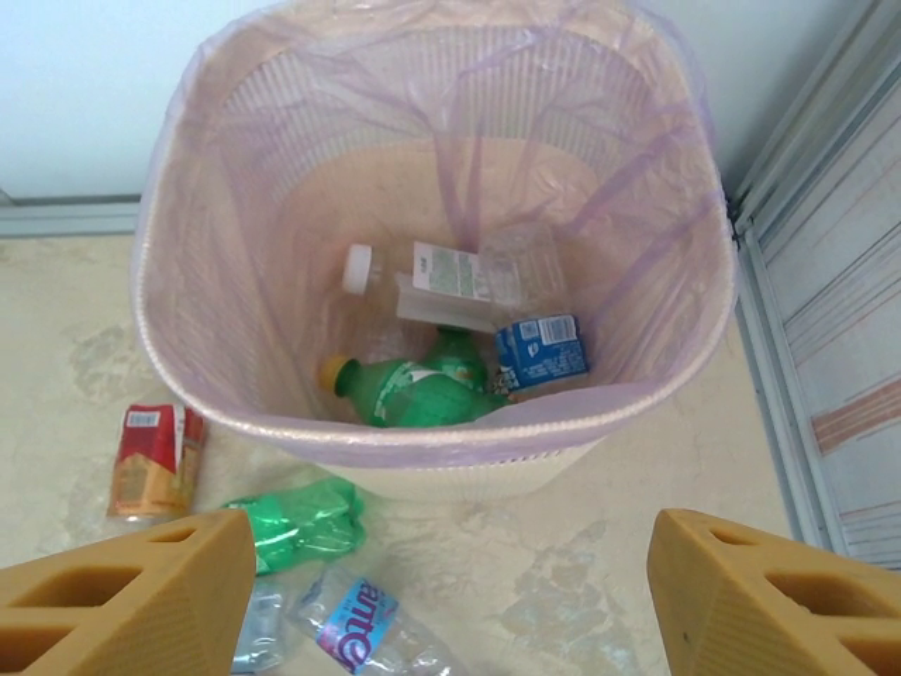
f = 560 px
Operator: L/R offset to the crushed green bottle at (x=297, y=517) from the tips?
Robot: left by 11.8 cm
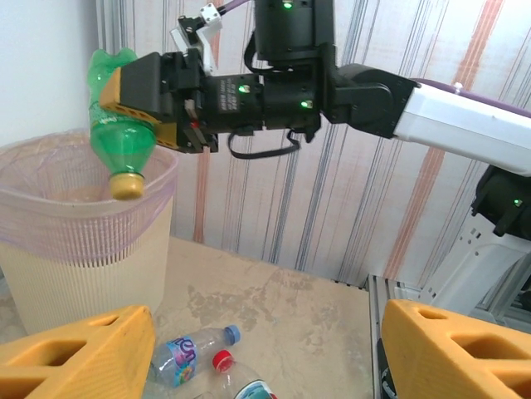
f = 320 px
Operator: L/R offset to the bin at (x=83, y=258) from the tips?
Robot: left by 23.4 cm
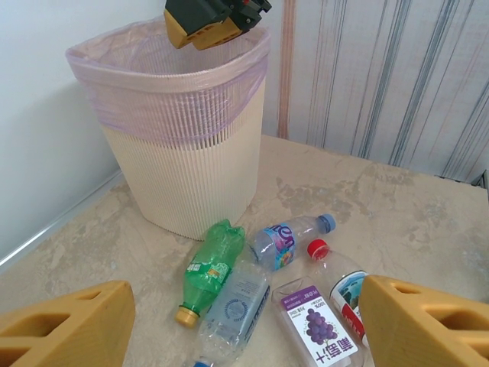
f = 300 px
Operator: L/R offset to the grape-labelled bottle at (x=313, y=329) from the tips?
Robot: right by 8.6 cm
